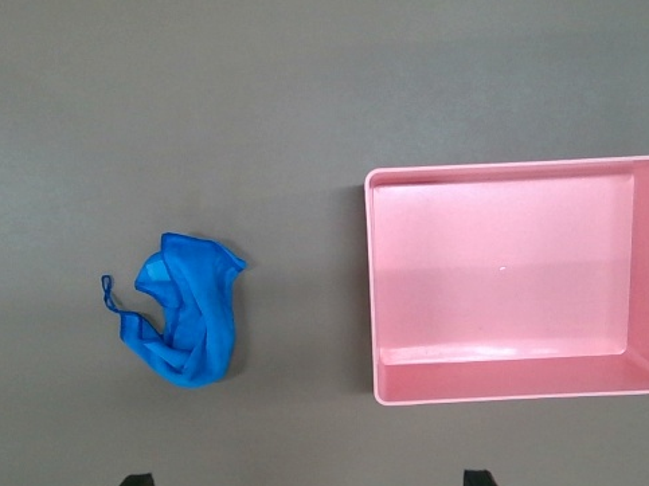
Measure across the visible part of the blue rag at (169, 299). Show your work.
Physical span: about 16.6 cm
Edge pixels: (159, 374), (179, 235)
Span in pixels = sqrt((179 - 159)^2 + (374 - 235)^2) = 140 px
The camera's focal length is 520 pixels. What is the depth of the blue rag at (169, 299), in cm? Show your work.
Distance = focal length * physical span / span in pixels = 520 * 16.6 / 140 = 61.7 cm
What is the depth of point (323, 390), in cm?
64.5
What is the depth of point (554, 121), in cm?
58.1
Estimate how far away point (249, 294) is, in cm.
62.7
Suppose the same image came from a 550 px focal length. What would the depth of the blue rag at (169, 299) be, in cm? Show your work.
Distance = focal length * physical span / span in pixels = 550 * 16.6 / 140 = 65.2 cm
